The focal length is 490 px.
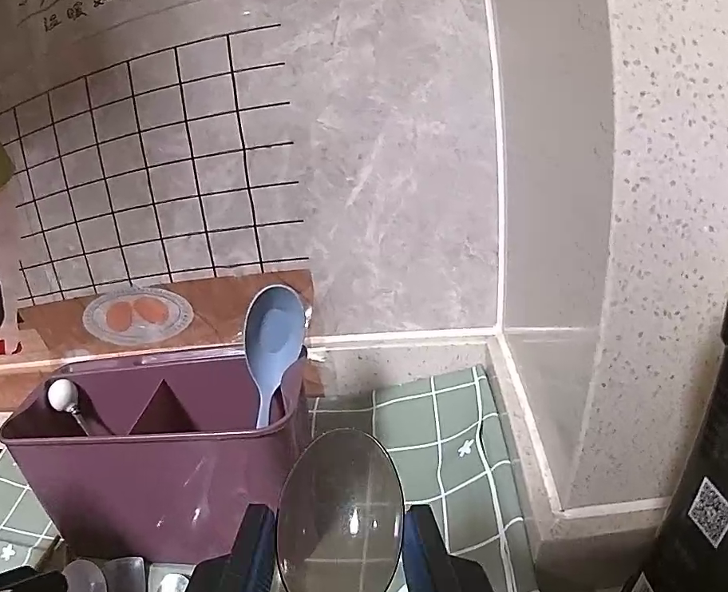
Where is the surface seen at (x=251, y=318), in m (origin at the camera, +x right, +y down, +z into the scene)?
(-0.064, 0.012, 0.275)

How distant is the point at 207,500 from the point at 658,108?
278 millimetres

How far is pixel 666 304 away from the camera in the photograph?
0.169 m

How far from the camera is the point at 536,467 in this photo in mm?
249

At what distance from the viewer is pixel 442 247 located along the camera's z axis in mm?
373

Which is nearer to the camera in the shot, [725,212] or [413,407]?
[725,212]

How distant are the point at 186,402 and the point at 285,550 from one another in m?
0.212

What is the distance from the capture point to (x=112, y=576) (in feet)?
0.806

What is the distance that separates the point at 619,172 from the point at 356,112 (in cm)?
22.2

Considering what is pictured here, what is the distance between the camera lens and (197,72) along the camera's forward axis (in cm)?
32.5

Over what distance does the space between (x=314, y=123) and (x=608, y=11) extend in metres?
0.239

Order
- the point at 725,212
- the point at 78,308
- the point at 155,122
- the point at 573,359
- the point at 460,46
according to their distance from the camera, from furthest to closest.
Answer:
the point at 78,308
the point at 155,122
the point at 460,46
the point at 573,359
the point at 725,212

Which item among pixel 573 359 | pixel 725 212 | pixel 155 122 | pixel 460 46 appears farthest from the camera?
pixel 155 122

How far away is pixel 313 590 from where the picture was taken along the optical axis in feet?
0.332

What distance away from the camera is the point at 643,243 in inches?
6.33

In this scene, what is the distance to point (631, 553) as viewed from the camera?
0.206m

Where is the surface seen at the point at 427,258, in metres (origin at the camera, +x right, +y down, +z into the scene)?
(0.049, -0.030, 0.377)

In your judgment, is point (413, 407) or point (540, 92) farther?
point (413, 407)

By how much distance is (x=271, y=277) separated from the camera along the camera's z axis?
0.389 m

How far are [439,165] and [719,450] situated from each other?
10.66 inches

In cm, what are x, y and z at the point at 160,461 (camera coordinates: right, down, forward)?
(-10.6, 8.3, 22.9)

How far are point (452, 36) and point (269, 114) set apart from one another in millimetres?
141

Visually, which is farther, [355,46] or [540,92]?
[355,46]
